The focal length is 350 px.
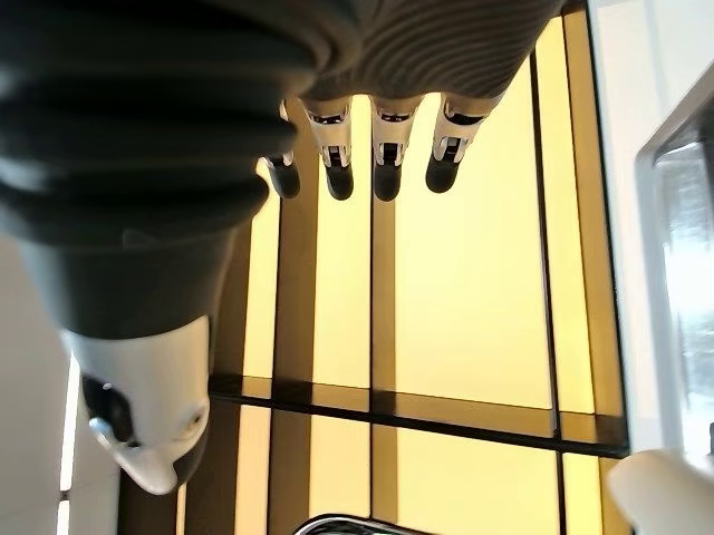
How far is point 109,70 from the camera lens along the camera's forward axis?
41 mm

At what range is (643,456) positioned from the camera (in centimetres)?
12.2

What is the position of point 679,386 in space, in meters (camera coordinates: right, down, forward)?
(0.287, 0.086, 0.298)

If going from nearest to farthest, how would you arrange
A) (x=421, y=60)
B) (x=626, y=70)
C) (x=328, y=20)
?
1. (x=328, y=20)
2. (x=421, y=60)
3. (x=626, y=70)

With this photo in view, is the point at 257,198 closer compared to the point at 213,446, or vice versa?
the point at 257,198

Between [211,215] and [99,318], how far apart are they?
24 millimetres

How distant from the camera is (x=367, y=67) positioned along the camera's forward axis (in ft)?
0.245

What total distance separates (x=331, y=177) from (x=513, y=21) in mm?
104

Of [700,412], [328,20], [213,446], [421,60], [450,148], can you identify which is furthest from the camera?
[213,446]

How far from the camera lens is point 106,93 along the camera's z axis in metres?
0.043

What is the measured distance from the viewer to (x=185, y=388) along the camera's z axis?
0.225 feet

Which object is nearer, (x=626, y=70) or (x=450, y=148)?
(x=450, y=148)

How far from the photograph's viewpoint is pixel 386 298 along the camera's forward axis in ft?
2.230

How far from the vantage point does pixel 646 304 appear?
33.8 centimetres

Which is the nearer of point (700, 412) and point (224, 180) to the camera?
point (224, 180)

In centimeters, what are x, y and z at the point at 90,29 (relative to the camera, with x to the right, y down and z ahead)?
(-2.7, -2.8, 3.9)

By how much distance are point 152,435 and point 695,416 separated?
39.7 cm

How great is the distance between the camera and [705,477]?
10.4cm

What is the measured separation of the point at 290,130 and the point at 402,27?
0.028m

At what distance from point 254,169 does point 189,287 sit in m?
0.023

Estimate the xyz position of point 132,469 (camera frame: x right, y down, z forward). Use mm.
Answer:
(-43, 38, 73)

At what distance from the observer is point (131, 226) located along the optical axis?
0.049m

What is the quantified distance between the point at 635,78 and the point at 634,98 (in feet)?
0.110
